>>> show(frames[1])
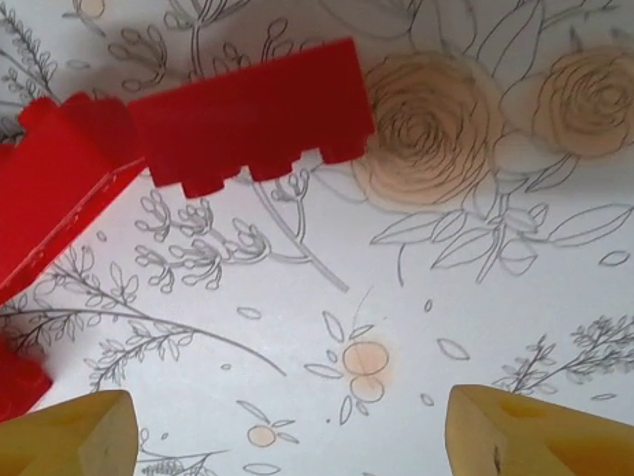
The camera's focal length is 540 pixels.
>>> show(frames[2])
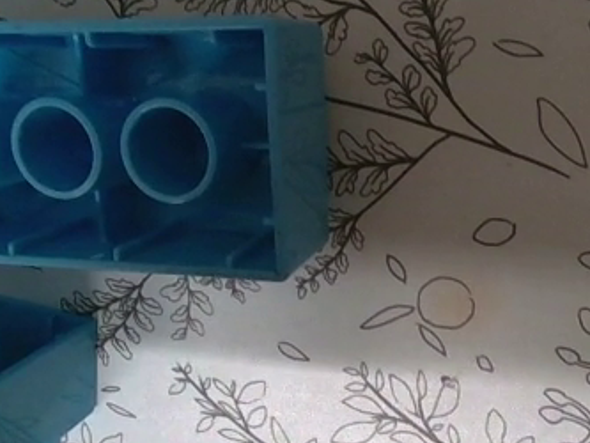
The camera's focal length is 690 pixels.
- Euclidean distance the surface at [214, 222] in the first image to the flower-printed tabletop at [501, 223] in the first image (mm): 76
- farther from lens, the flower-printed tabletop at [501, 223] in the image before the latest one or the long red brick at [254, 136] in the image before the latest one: flower-printed tabletop
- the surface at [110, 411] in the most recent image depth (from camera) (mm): 133
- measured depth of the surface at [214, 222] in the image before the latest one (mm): 147
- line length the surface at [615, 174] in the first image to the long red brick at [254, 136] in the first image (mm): 90
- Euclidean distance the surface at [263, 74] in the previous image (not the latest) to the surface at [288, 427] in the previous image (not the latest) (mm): 110
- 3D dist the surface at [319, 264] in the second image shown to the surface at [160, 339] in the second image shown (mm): 34
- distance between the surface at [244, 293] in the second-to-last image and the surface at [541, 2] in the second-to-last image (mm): 105
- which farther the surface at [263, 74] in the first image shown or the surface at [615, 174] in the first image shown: surface at [615, 174] in the first image shown
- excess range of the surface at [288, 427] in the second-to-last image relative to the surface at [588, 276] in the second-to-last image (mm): 23
